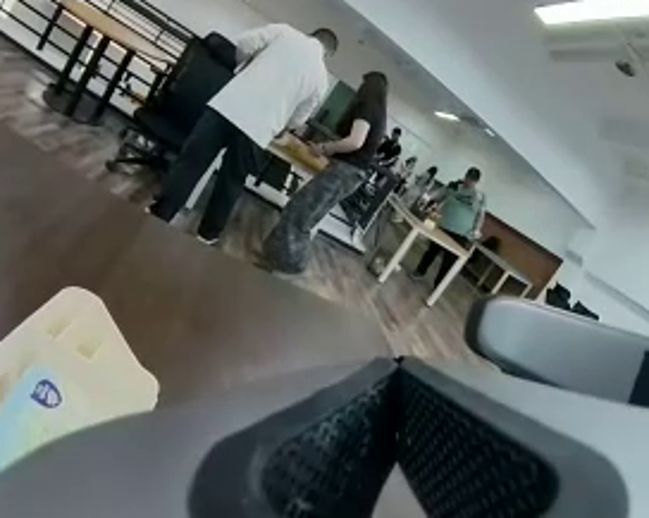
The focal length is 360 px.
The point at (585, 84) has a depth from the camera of 3.3 m.
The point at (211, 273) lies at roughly 0.7 m from the camera.
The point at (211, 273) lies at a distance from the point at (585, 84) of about 4.7 m.
